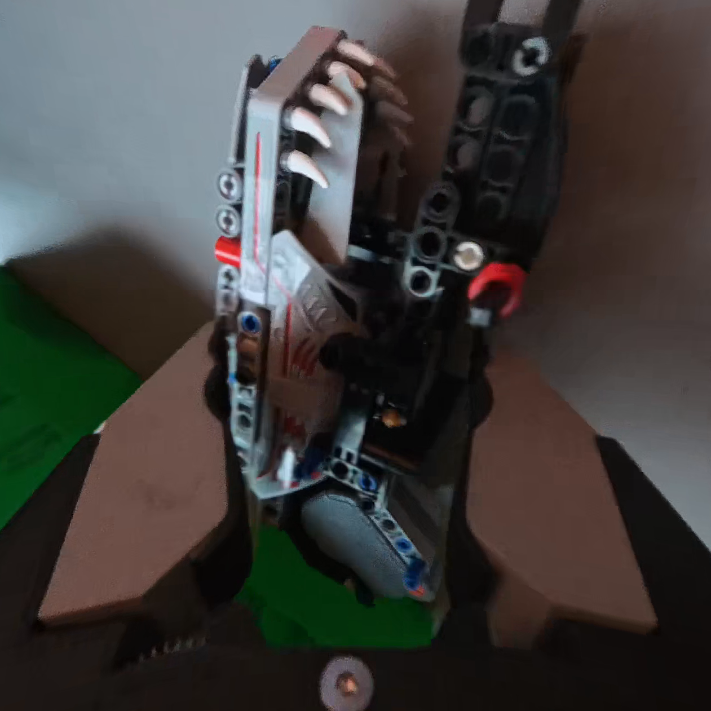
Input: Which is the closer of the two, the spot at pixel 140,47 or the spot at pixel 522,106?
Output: Between the spot at pixel 140,47 and the spot at pixel 522,106, the one that comes first in depth is the spot at pixel 522,106.
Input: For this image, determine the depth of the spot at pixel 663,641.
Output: Along the camera's viewing axis, the spot at pixel 663,641 is 57 mm out.
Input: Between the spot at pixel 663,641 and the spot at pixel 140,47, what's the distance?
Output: Measured in 3D, the distance from the spot at pixel 663,641 to the spot at pixel 140,47 is 201 mm.
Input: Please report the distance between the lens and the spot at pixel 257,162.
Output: The depth of the spot at pixel 257,162 is 98 mm.
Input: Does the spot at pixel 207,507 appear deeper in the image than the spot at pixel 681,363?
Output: nope
